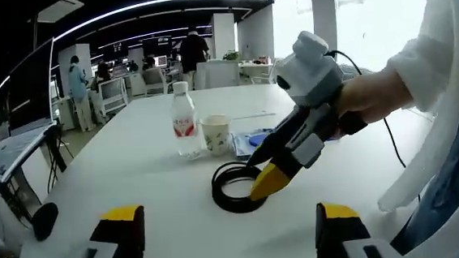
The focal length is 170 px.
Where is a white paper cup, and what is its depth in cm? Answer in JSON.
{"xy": [216, 148], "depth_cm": 39.2}
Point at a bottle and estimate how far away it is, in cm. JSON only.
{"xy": [182, 112], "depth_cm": 34.3}
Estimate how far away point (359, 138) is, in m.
0.43
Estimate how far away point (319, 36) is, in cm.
248.2
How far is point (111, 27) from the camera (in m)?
3.89
